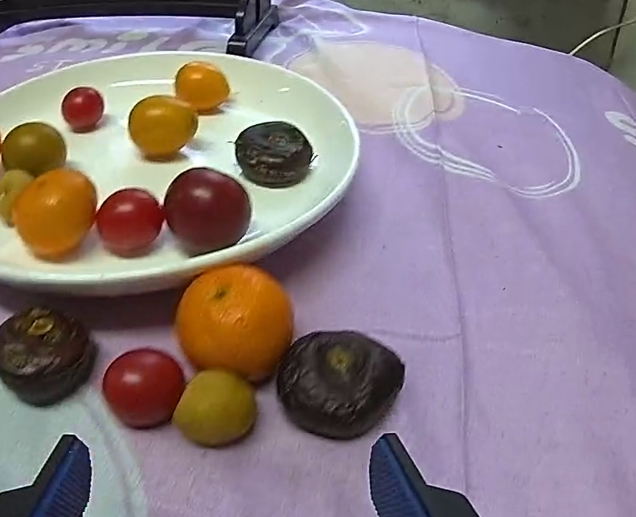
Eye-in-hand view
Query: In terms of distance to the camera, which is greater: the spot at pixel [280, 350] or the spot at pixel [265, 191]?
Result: spot at pixel [265, 191]
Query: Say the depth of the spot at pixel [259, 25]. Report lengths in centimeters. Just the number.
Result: 46.9
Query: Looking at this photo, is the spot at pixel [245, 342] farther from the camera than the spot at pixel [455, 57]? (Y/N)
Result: N
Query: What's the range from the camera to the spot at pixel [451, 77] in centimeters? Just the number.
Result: 43.1
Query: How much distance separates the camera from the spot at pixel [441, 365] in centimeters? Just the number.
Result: 21.3
